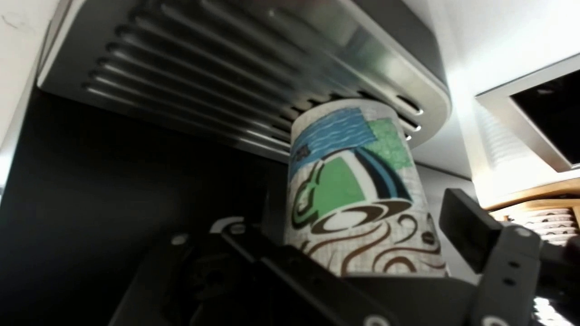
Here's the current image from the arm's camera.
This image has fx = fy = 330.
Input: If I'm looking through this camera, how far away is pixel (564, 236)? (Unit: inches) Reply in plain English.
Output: 18 in from the camera.
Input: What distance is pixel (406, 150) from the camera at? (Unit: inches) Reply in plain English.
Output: Somewhere near 6 in.
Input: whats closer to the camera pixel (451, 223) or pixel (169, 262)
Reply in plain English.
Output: Pixel (169, 262), by the look of it.
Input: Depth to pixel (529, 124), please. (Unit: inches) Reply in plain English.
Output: 11 in.
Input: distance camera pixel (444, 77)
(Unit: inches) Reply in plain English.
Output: Roughly 7 in.
